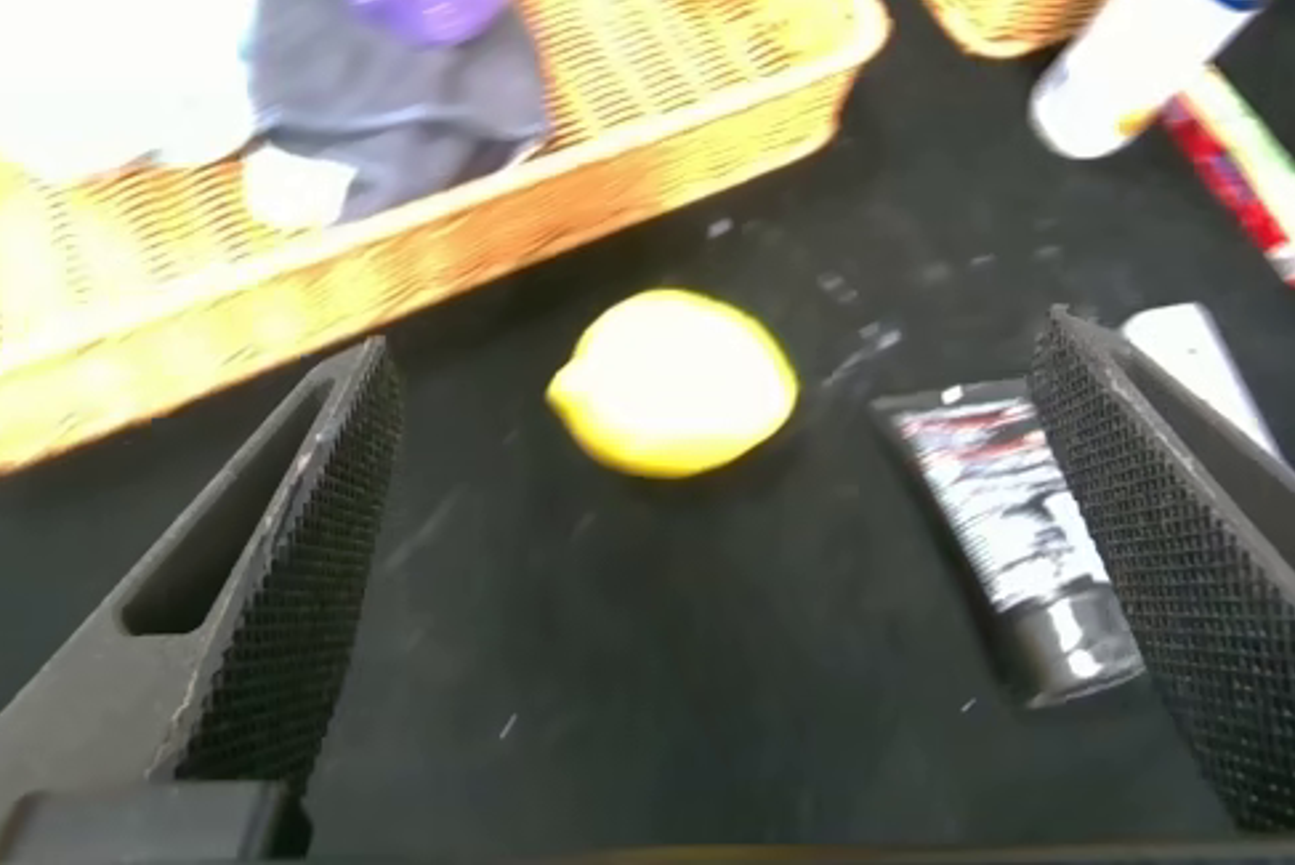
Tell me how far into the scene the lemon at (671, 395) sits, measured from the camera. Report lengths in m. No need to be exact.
0.30

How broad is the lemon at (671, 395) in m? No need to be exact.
0.08

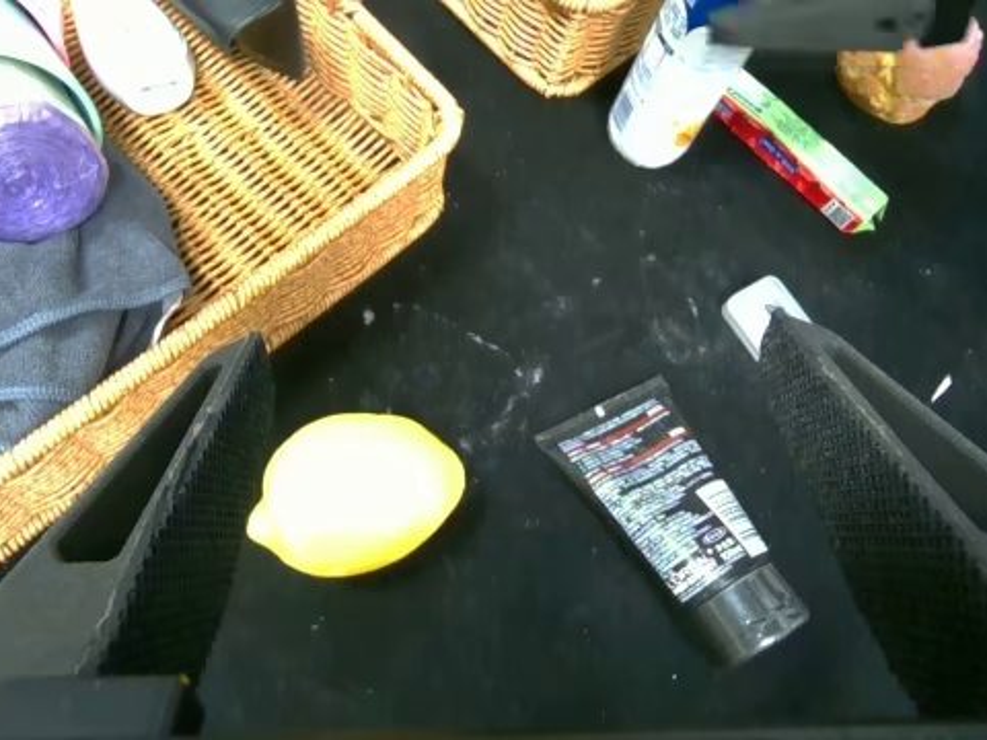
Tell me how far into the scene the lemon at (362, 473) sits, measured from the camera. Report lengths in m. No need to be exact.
0.26

